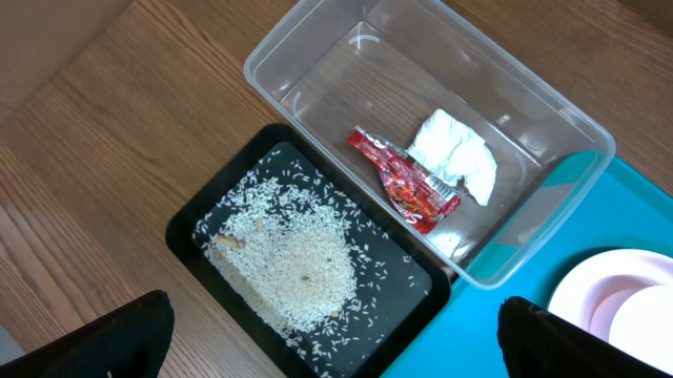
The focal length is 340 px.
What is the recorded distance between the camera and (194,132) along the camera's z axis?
43.4 cm

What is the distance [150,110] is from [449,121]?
0.373 metres

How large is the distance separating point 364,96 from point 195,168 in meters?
0.230

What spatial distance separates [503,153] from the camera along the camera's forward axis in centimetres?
40.3

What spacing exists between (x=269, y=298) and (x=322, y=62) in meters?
0.296

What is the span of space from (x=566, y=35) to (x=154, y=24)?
0.542m

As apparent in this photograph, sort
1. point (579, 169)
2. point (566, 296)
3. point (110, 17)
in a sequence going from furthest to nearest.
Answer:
point (110, 17) → point (566, 296) → point (579, 169)

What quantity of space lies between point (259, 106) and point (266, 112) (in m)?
0.013

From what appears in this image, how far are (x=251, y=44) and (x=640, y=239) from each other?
1.712ft

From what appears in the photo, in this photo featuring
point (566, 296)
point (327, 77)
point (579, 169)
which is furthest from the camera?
point (327, 77)

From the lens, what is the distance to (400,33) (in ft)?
1.339

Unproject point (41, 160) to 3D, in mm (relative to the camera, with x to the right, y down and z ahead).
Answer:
(-388, -40, 442)

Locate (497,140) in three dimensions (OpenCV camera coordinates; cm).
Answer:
(19.0, -6.0, 40.5)

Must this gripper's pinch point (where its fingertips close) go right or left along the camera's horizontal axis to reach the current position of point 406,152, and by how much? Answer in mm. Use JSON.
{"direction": "right", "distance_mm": 76}

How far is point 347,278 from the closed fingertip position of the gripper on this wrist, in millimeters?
304

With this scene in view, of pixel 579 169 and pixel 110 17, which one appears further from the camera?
pixel 110 17

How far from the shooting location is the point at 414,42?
0.400 m

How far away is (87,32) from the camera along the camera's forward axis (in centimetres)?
45.8

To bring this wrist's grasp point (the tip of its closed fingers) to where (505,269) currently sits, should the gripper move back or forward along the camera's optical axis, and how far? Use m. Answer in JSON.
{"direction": "forward", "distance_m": 0.198}

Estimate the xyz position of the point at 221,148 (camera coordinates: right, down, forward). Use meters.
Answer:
(-0.147, -0.053, 0.428)

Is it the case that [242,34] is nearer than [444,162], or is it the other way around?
[444,162]

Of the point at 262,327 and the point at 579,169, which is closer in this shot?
the point at 579,169

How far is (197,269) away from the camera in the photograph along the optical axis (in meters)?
0.398

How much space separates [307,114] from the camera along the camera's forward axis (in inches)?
16.74

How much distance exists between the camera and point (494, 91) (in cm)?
36.3

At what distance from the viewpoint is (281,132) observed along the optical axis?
415mm

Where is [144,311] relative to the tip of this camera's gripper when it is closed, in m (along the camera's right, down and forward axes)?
(-0.046, -0.005, -0.014)
